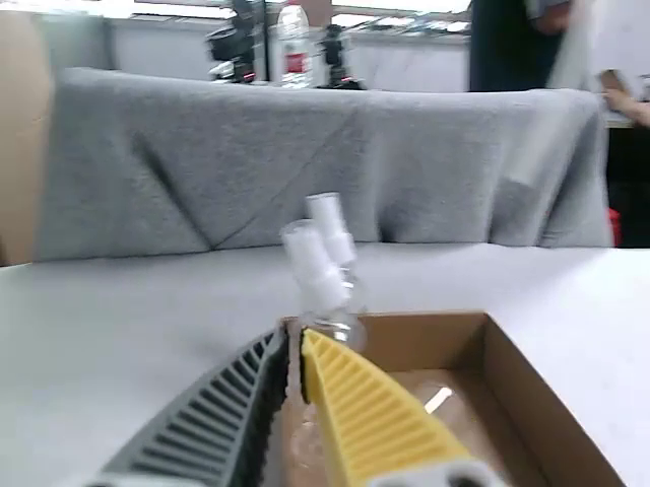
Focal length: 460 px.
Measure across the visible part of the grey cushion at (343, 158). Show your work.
Real size ≈ 49.0 cm
Edge pixels: (48, 165), (606, 153)
Size in the image = √((606 - 48)² + (165 - 153)²) = 558 px
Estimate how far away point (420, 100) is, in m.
0.358
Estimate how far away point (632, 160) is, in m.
1.831
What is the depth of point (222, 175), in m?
0.372
